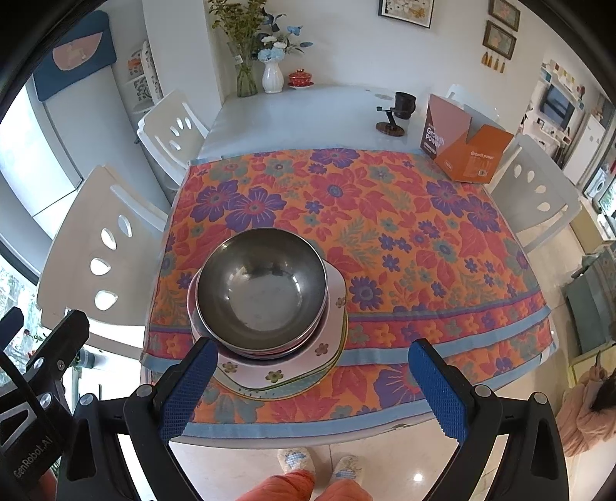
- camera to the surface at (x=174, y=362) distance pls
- 27.4 cm
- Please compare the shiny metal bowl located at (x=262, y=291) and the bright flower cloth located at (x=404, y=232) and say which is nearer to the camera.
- The shiny metal bowl
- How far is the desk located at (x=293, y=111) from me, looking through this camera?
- 66.9 cm
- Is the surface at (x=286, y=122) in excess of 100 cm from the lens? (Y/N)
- N
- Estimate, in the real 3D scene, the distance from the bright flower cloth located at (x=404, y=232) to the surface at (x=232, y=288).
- 30.3 cm
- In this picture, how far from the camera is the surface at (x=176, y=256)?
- 36.0 cm
